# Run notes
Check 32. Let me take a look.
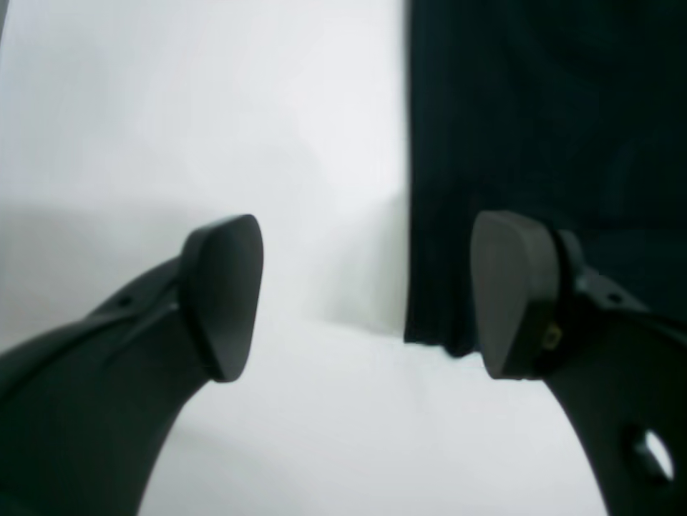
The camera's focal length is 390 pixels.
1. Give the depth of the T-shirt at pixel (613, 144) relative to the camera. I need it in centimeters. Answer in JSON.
{"estimate_cm": 20.1}
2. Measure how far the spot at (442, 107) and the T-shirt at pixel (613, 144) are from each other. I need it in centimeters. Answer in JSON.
{"estimate_cm": 9.6}
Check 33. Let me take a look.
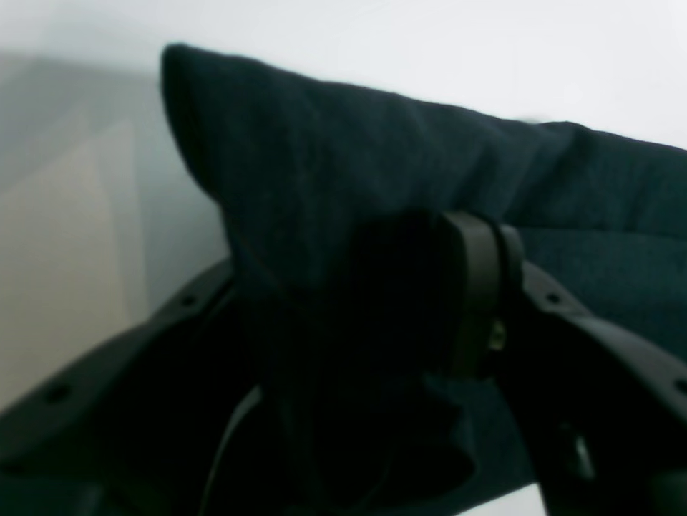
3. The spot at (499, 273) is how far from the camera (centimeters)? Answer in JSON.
{"estimate_cm": 8.7}
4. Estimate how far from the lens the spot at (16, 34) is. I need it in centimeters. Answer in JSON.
{"estimate_cm": 10.8}
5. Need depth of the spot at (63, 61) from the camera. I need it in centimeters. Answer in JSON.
{"estimate_cm": 11.2}
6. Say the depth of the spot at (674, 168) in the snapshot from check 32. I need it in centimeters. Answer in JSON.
{"estimate_cm": 19.3}
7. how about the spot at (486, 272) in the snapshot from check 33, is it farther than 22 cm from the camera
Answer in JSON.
{"estimate": false}
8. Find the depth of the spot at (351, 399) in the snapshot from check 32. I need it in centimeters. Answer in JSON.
{"estimate_cm": 22.8}
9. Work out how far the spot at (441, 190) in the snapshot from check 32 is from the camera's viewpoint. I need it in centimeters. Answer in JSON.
{"estimate_cm": 22.2}
